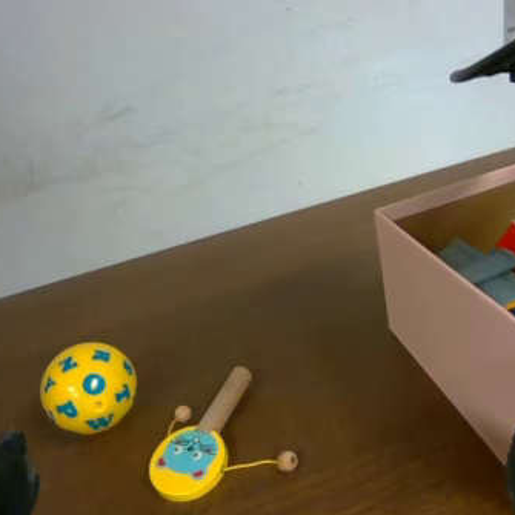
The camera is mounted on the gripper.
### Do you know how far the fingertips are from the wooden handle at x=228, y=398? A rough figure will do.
10 inches

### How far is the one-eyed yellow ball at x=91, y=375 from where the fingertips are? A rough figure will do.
11 inches

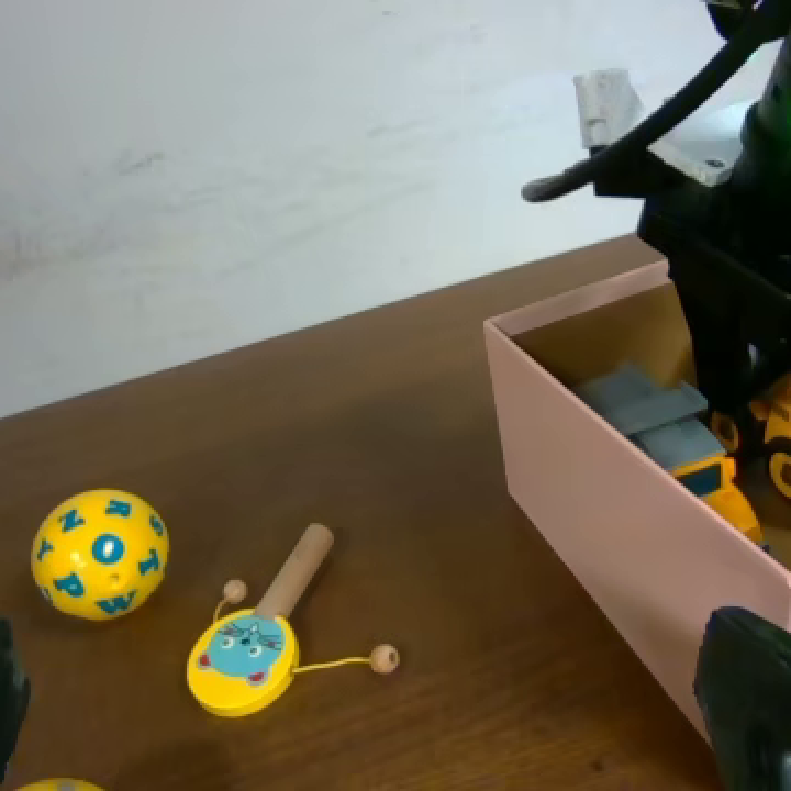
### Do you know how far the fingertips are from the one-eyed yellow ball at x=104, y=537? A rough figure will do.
11 inches

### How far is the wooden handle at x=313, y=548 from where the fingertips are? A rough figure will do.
10 inches

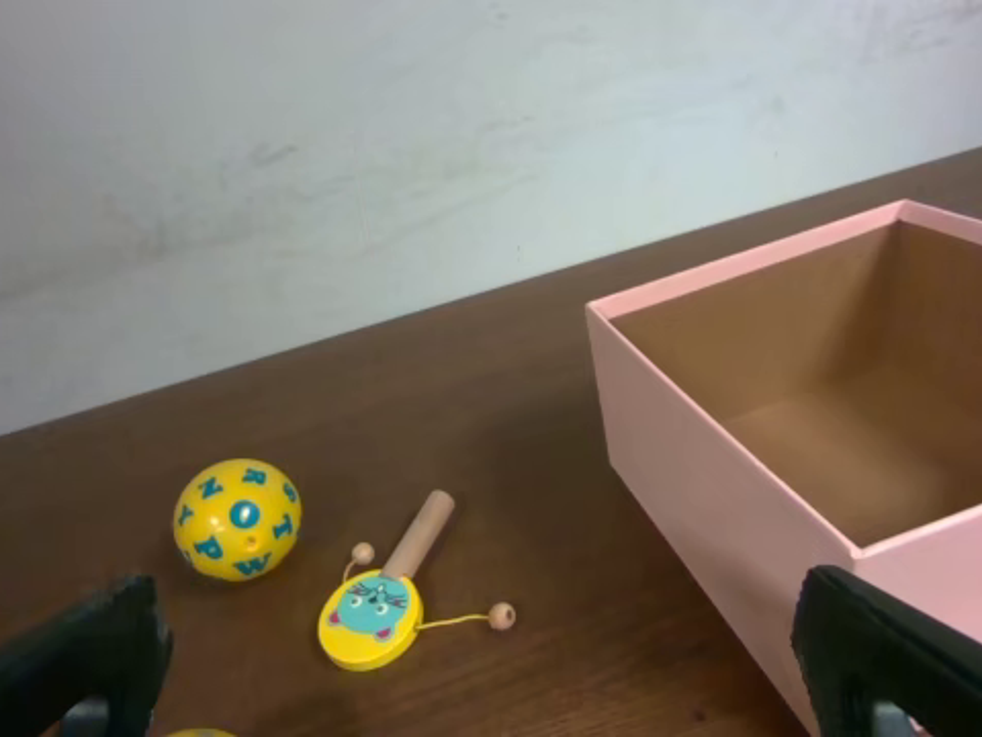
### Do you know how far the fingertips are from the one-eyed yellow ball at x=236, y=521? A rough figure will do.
10 inches

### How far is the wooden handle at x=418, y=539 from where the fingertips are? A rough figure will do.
10 inches

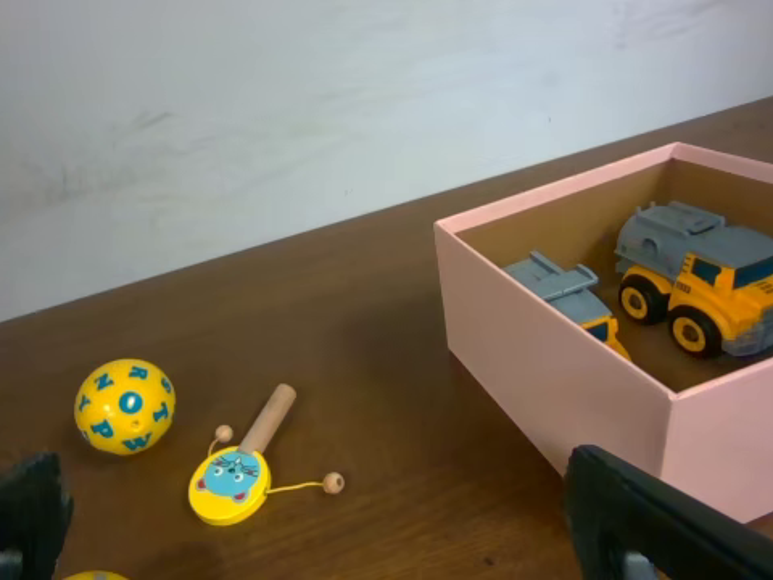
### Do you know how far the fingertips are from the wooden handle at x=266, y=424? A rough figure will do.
10 inches

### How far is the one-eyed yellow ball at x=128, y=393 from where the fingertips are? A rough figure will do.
11 inches

